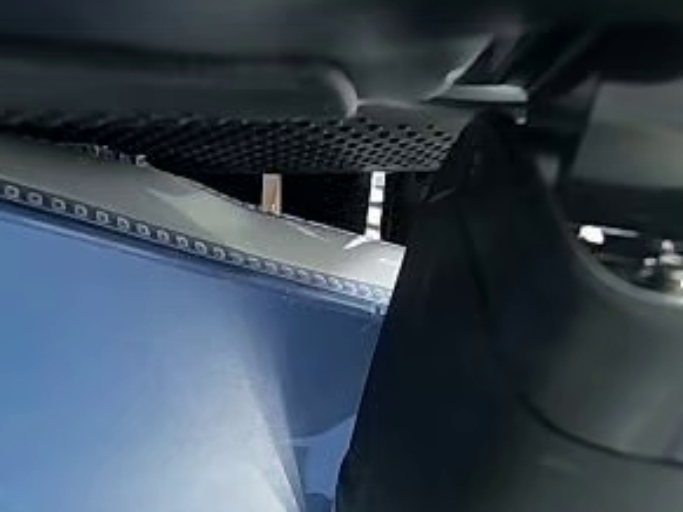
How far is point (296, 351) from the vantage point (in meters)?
0.11

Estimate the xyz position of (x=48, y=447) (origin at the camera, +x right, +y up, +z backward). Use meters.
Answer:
(-0.044, -0.029, -0.103)

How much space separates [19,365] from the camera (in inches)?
3.75

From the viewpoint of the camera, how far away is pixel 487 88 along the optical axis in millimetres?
70

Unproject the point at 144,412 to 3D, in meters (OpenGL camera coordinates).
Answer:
(-0.030, -0.024, -0.105)

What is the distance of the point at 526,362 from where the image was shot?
61mm

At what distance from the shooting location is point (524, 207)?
6.2 cm

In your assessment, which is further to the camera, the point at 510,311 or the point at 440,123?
the point at 440,123

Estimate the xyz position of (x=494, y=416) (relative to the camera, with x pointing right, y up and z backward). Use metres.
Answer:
(0.013, -0.014, -0.063)

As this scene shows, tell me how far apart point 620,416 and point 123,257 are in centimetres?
6.2

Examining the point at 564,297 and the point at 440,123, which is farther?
the point at 440,123

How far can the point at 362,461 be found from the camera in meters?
0.08

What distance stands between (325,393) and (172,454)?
26 mm

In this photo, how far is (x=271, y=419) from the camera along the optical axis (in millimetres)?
112

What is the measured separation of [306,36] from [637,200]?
32mm

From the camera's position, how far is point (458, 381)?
6.7 centimetres

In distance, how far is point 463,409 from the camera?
0.218 feet

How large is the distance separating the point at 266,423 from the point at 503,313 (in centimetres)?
6.0

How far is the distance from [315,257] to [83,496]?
0.174ft
